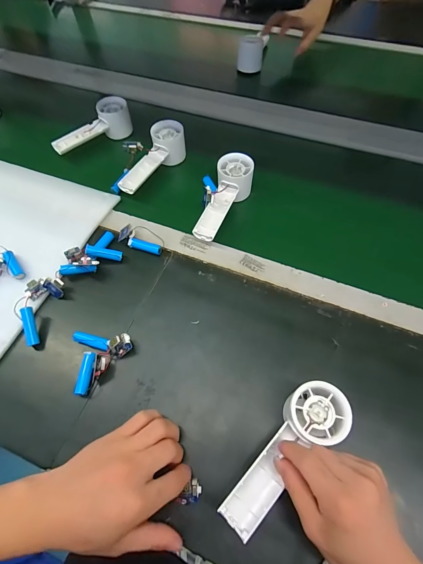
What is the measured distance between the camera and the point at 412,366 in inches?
13.96

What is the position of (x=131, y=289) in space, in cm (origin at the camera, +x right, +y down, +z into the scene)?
(-11.4, 1.1, 42.7)

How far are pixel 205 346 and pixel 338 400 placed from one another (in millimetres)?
161

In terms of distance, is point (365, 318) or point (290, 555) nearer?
point (290, 555)

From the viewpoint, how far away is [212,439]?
33.4cm

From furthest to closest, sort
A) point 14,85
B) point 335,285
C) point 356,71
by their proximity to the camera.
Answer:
point 14,85 → point 356,71 → point 335,285

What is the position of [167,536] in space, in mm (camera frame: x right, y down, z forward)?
(-39, 223, 261)

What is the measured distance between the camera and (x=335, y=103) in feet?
3.705

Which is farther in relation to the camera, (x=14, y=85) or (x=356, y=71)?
(x=14, y=85)

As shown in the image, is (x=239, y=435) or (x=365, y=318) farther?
(x=365, y=318)

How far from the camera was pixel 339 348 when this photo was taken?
0.369 m

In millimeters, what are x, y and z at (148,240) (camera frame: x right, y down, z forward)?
(-96, -64, 455)

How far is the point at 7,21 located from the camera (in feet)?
4.760

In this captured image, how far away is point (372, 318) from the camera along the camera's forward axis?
393mm

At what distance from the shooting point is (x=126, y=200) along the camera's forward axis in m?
0.517

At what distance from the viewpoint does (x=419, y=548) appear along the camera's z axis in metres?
0.279

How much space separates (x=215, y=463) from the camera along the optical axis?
323 mm

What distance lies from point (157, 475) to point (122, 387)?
0.119m

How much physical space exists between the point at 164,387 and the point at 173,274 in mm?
156

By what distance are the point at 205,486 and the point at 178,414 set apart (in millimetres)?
76

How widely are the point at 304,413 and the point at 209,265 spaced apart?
0.230 meters

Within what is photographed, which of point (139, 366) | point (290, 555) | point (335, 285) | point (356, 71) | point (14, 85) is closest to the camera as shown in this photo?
point (290, 555)

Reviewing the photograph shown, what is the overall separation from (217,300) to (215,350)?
0.069m
